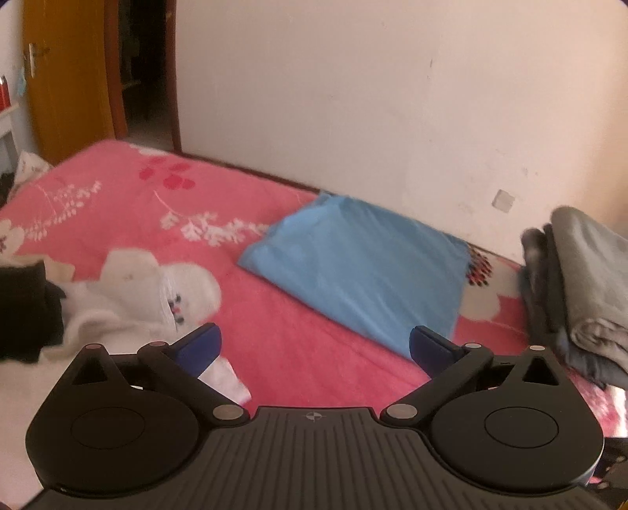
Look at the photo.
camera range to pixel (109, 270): 34 centimeters
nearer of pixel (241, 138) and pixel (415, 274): pixel (415, 274)
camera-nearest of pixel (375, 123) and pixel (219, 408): pixel (219, 408)
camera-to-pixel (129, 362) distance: 8 centimeters
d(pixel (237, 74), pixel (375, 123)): 69 centimeters
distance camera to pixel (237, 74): 115 centimeters
